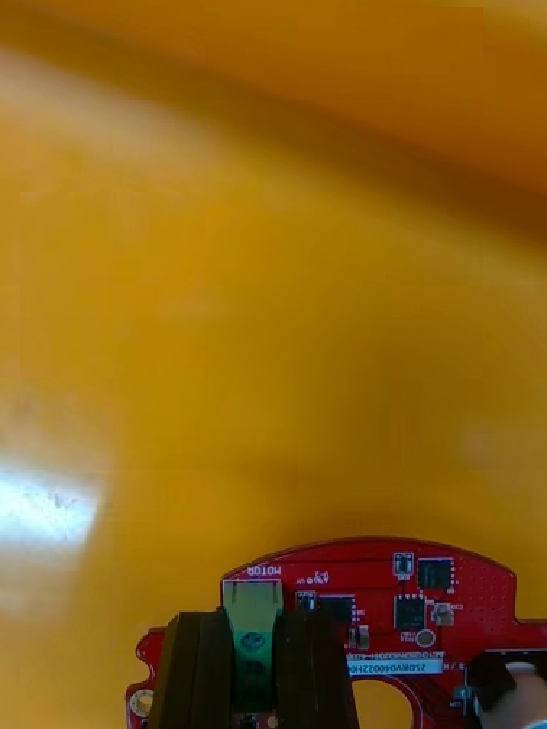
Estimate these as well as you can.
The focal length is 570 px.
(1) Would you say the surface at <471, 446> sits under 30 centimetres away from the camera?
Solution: Yes.
